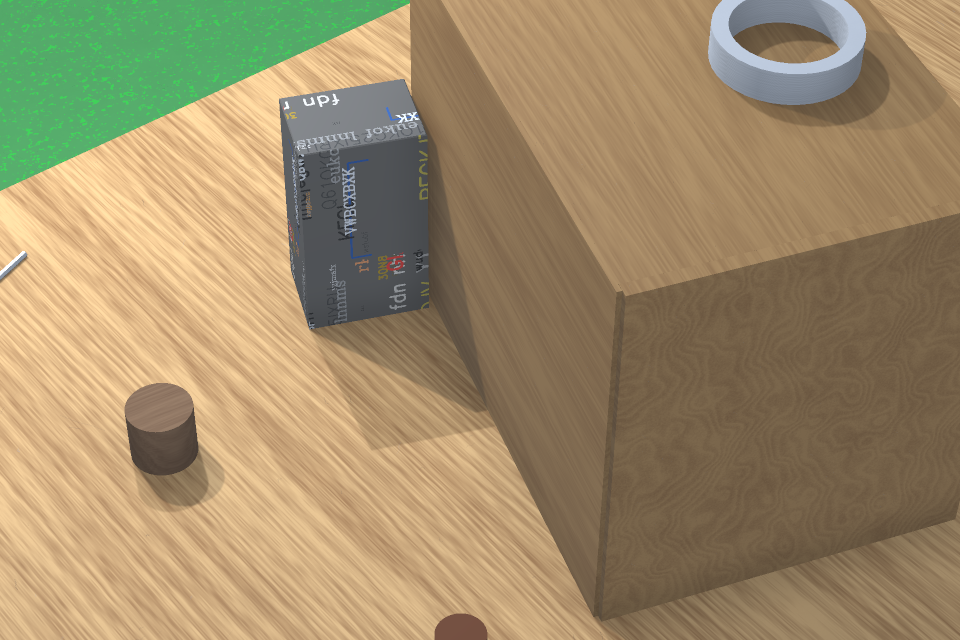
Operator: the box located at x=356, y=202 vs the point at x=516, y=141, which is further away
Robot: I'd go with the box located at x=356, y=202.
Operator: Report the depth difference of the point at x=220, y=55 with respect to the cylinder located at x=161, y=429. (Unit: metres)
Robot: The gap is 1.85m.
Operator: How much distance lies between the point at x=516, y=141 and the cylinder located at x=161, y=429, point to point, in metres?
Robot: It comes to 0.34m.
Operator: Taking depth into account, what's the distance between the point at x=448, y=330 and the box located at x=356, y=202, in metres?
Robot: approx 0.13m
